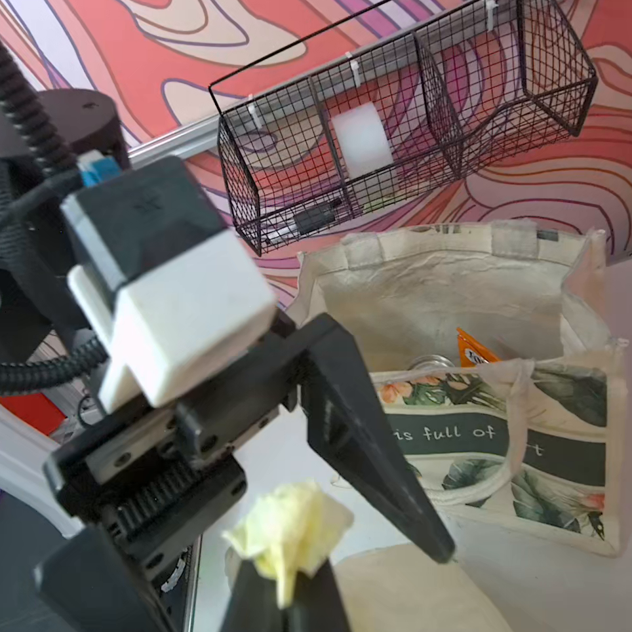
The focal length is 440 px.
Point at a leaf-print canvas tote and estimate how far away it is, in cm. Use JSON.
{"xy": [510, 429], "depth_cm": 32.5}
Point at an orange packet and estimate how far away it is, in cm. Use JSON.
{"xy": [466, 344], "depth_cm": 47.7}
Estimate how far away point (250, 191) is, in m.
0.598
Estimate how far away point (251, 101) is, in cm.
52.5
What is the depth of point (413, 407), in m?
0.413
